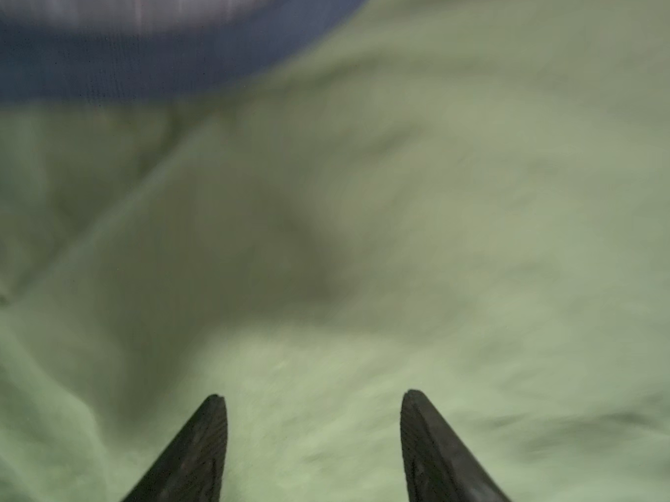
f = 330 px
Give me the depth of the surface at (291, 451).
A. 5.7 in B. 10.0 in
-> A
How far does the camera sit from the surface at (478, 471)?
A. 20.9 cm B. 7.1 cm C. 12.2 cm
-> B
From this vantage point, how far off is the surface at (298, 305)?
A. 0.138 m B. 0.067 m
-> A
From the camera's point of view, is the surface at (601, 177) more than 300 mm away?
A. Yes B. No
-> B
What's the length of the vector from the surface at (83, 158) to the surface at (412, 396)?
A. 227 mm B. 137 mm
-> B
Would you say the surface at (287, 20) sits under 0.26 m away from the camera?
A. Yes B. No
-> A
